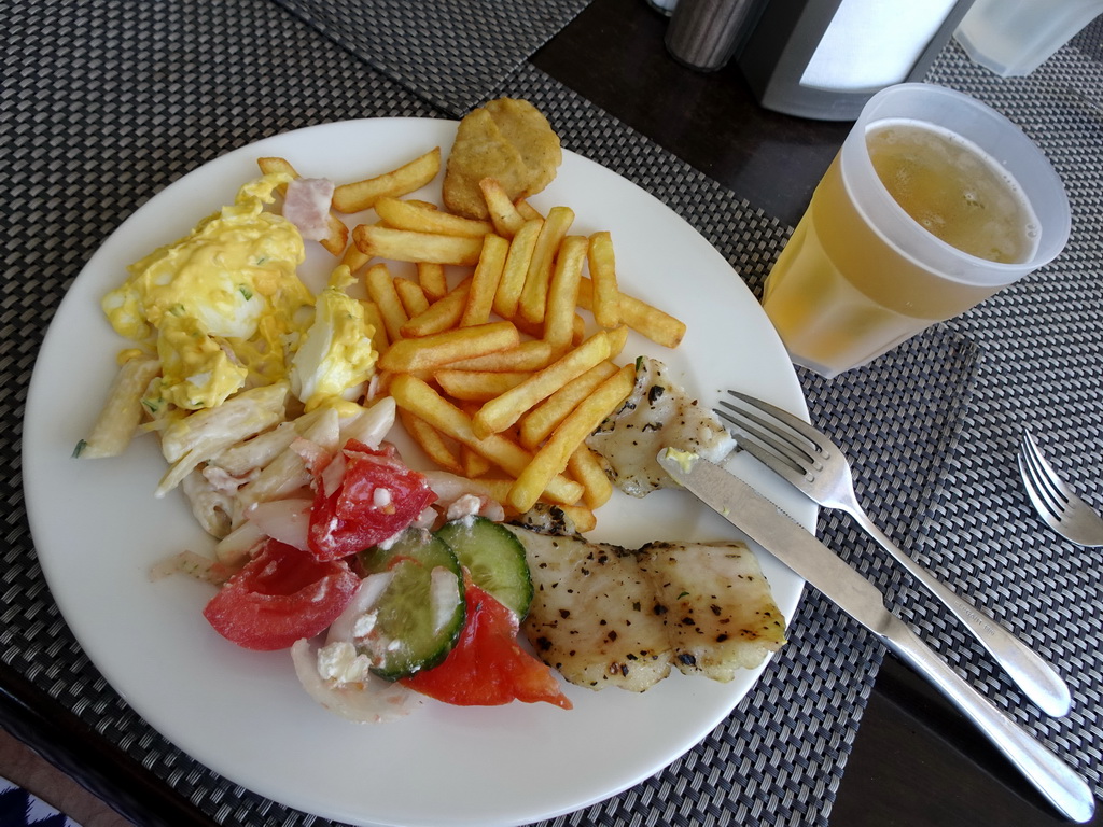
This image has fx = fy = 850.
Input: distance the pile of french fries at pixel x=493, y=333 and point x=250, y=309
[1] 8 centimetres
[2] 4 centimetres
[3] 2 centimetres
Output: [1] 8 centimetres
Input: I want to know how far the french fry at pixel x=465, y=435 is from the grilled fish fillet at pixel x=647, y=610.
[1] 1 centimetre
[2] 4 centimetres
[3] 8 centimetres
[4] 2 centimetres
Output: [3] 8 centimetres
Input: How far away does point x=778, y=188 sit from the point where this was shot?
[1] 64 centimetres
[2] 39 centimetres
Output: [2] 39 centimetres
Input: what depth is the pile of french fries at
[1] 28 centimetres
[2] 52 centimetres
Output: [1] 28 centimetres
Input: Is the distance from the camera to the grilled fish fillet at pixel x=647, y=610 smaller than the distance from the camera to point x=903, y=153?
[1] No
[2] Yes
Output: [2] Yes
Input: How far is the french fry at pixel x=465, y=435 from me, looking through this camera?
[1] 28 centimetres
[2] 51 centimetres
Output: [1] 28 centimetres
